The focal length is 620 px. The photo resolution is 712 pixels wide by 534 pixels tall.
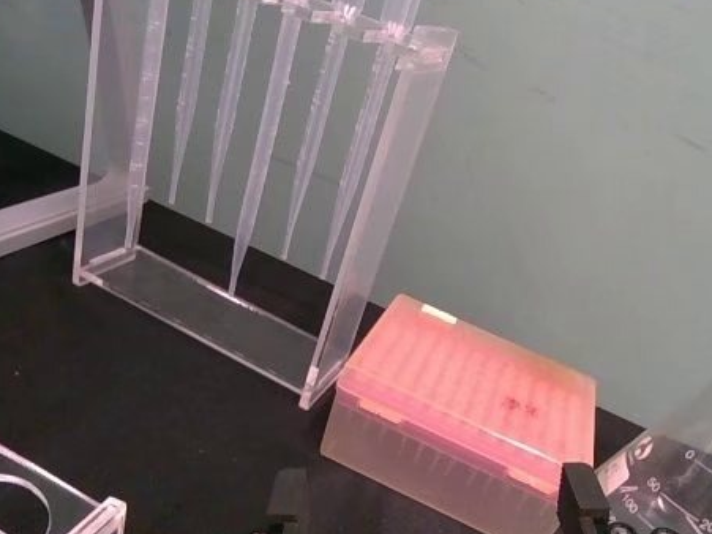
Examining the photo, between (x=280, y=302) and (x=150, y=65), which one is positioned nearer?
(x=150, y=65)

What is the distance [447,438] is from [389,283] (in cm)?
48.8

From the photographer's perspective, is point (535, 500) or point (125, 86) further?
point (125, 86)

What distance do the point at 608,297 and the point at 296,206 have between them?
454mm

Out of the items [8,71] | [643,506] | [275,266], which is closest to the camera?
[643,506]

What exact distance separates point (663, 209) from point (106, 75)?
20.49 inches

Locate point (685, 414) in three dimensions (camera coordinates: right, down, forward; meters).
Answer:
(0.141, 0.063, 0.255)

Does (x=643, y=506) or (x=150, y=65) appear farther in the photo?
(x=150, y=65)

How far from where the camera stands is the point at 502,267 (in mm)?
687

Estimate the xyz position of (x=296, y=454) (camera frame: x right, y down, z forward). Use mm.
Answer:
(-28, 88, 291)

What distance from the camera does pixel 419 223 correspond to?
0.707 meters

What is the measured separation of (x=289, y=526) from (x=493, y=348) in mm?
192

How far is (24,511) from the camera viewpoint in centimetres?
23.5

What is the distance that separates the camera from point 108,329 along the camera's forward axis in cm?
33.3

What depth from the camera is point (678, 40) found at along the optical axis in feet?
1.787

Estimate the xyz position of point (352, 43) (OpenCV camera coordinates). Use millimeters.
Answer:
(-2, -230, 648)

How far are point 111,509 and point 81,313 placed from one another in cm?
20.9

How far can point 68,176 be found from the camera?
46.3cm

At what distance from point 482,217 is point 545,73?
6.32 inches

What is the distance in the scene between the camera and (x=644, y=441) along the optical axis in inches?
10.64

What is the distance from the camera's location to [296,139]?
72.0cm

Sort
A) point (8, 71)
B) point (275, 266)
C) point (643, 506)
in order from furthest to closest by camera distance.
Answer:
point (8, 71), point (275, 266), point (643, 506)

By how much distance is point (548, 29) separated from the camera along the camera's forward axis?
582 millimetres
